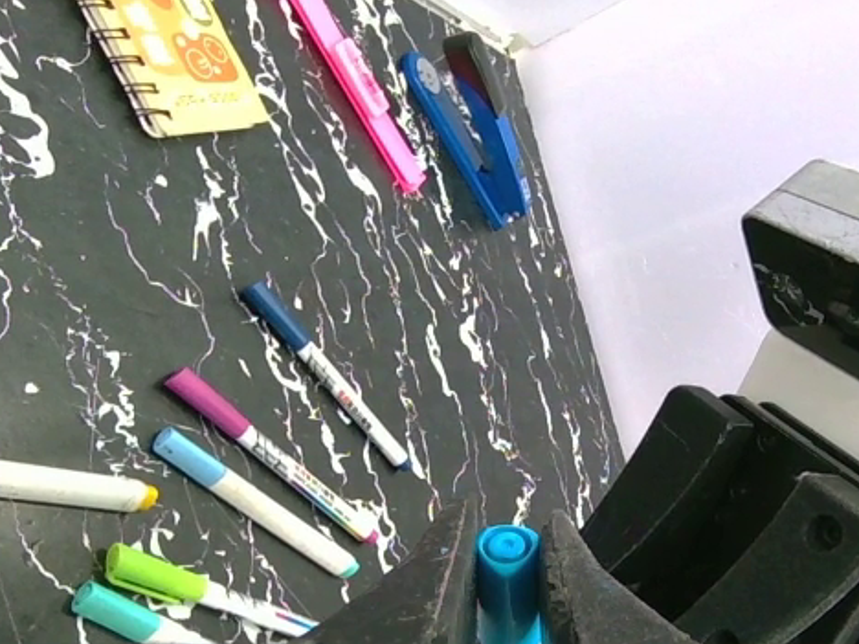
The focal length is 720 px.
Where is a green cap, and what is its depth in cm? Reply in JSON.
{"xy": [133, 571], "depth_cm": 27.6}
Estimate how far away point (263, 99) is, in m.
0.41
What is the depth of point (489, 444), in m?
0.54
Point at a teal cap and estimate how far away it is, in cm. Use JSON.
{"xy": [96, 600], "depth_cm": 26.3}
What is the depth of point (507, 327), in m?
0.60
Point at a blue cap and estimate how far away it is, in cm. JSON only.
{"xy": [263, 301], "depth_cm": 36.7}
